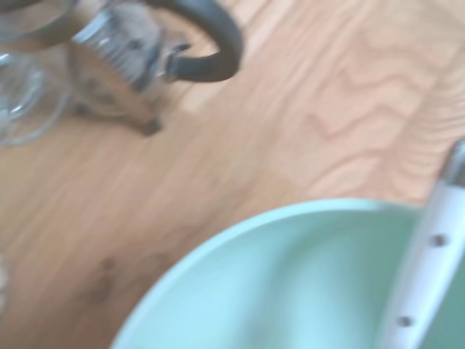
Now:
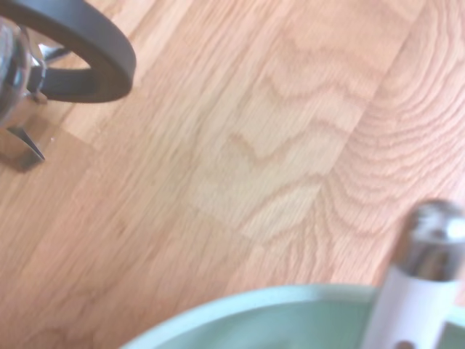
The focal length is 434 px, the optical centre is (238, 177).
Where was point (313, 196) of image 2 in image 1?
[372, 167]
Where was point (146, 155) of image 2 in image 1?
[239, 127]
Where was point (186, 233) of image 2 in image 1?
[266, 189]
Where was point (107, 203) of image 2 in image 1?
[207, 162]
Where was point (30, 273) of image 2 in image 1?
[150, 209]
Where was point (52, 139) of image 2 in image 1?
[171, 113]
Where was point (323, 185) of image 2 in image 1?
[381, 158]
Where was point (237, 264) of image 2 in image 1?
hidden
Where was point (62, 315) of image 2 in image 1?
[169, 241]
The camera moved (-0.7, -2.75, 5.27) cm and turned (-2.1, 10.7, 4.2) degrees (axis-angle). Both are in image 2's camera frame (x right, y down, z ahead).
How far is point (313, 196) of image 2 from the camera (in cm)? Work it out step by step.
Match in image 1: (372, 167)
Lens distortion: small
With the camera's turn undone = (372, 167) rotated by (2.1, -10.7, -4.2) degrees = (286, 145)
Disparity in y = 145 − 196 = -51 px
Pixels from centre = 145 − 177 = -32 px
Depth = (focal length × move down − pixels from centre × move ahead) ÷ disparity = (434 × (-2.75) − (-32) × 5.27) ÷ (-51) = (-1193.5 − (-168.64)) ÷ (-51) = -1024.86 ÷ (-51) = 20.1 cm
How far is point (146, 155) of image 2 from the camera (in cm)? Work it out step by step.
Match in image 1: (239, 127)
Lens distortion: small
With the camera's turn undone = (239, 127) rotated by (2.1, -10.7, -4.2) degrees = (153, 113)
Disparity in y = 113 − 155 = -42 px
Pixels from centre = 113 − 177 = -64 px
Depth = (focal length × move down − pixels from centre × move ahead) ÷ disparity = (434 × (-2.75) − (-64) × 5.27) ÷ (-42) = (-1193.5 − (-337.28)) ÷ (-42) = -856.22 ÷ (-42) = 20.4 cm
